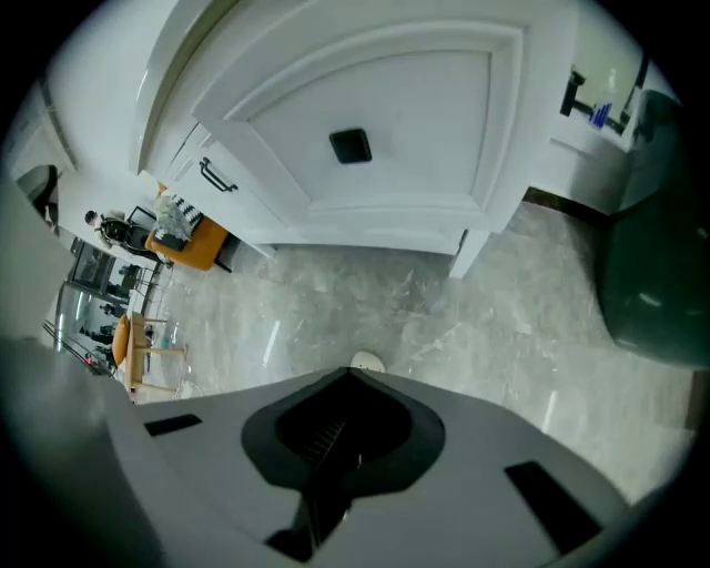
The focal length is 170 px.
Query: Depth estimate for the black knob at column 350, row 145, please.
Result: 20 cm.
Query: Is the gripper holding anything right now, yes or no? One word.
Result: No
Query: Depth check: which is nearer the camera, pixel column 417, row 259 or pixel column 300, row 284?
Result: Pixel column 417, row 259.
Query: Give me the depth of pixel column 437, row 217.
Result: 30 cm.
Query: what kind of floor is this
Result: It's a shiny grey marble-look floor in an indoor room.
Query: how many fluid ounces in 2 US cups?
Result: 2 US cups is 16 US fluid ounces.
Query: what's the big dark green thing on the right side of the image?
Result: It's a large, smooth, rounded dark green object standing on the floor, but I can't tell exactly what it is.
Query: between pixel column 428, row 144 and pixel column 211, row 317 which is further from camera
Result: Pixel column 211, row 317.
